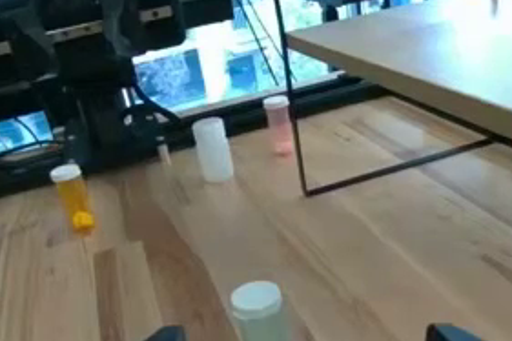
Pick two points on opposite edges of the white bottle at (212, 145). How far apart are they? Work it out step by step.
Physical span ≈ 6.5 cm
Edge pixels: (206, 118), (220, 181)
Span in the image = √((220 - 206)² + (181 - 118)²) = 65 px
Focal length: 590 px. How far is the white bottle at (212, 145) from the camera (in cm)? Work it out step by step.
Distance from the camera = focal length × physical span / span in the image = 590 × 6.5 / 65 = 59.0 cm
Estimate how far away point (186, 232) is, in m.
0.526
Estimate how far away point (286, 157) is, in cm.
64.6
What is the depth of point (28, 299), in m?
0.468
